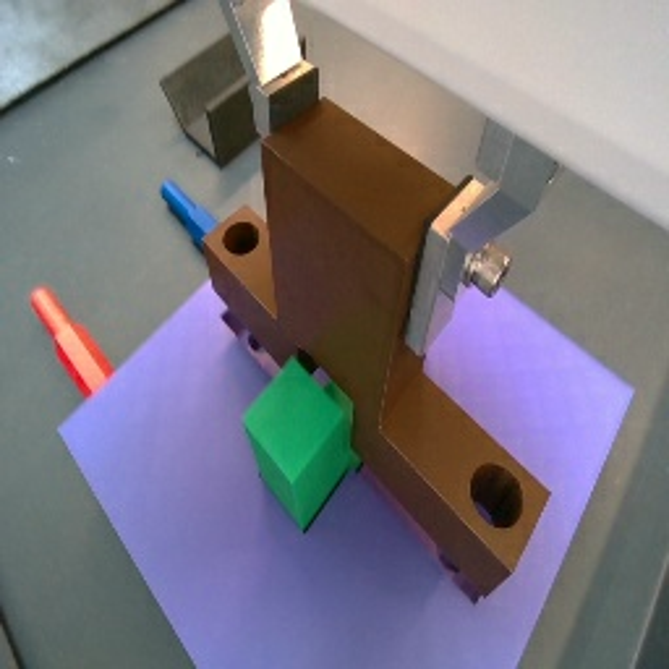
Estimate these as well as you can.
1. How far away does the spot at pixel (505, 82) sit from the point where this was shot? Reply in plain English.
Close to 6.5cm.
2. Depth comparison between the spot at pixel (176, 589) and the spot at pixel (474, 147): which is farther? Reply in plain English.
The spot at pixel (474, 147) is the more distant one.
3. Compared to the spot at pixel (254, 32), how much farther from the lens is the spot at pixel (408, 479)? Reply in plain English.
The spot at pixel (408, 479) is 3.9cm farther back.
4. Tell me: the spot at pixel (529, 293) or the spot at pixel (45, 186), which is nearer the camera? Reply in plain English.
The spot at pixel (529, 293), it seems.
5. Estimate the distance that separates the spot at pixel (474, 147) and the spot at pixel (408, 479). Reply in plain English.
approx 31.3cm
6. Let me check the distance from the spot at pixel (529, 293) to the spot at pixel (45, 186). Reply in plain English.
Straight line: 44.4cm.
